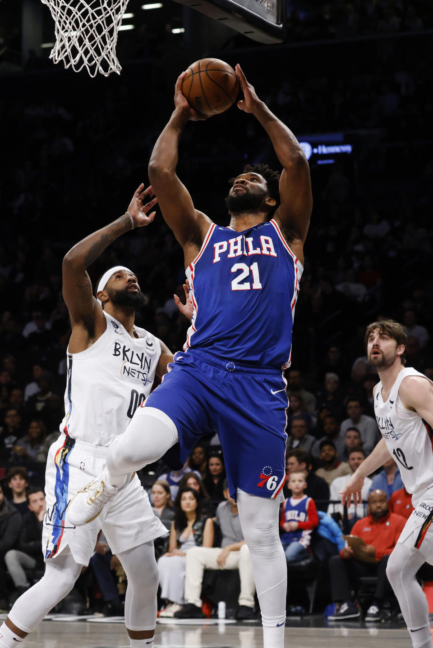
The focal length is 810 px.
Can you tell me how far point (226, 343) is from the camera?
423 centimetres

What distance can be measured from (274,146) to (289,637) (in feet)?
15.4

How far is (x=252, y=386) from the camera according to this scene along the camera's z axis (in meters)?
4.18

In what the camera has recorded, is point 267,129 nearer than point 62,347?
Yes

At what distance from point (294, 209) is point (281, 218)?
0.30 feet

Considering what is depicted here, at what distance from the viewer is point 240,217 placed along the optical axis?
4.61 m

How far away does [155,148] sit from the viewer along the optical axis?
4480 mm

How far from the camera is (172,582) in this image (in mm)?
9023

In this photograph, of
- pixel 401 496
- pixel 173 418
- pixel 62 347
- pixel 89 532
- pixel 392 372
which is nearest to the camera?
pixel 173 418

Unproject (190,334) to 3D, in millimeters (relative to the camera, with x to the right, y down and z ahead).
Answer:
(-145, 57, 4453)

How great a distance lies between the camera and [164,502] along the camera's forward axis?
375 inches

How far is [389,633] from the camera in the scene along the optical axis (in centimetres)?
751

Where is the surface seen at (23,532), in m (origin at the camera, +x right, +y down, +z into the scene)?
(-2.32, 2.51, 9.75)

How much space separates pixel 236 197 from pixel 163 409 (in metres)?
1.30

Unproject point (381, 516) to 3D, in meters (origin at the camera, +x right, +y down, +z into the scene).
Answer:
(1.75, 2.05, 8.63)

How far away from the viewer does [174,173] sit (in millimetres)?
4465

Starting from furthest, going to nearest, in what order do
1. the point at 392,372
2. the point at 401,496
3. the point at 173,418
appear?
the point at 401,496, the point at 392,372, the point at 173,418

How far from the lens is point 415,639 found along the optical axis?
504 cm

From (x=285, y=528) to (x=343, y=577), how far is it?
791 mm

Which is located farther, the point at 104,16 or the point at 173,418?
the point at 104,16

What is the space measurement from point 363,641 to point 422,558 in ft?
6.93

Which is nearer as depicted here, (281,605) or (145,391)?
(281,605)

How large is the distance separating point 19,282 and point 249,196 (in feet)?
45.0
